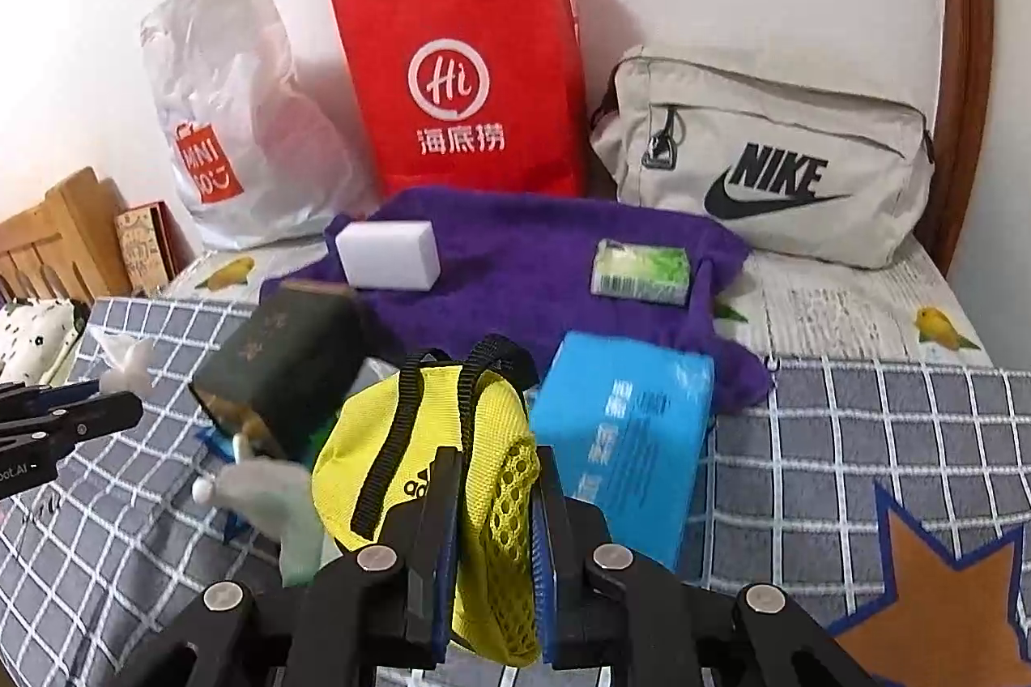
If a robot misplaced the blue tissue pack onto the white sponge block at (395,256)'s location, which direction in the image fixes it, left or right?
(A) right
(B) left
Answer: A
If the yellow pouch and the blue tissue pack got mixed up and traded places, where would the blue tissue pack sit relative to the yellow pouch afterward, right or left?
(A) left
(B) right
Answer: A
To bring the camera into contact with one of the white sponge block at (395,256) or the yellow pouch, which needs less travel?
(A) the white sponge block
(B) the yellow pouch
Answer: B
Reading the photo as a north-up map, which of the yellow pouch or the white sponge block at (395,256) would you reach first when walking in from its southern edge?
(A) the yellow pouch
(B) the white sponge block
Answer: A
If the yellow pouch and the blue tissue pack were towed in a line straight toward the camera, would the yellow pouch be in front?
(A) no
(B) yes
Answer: B
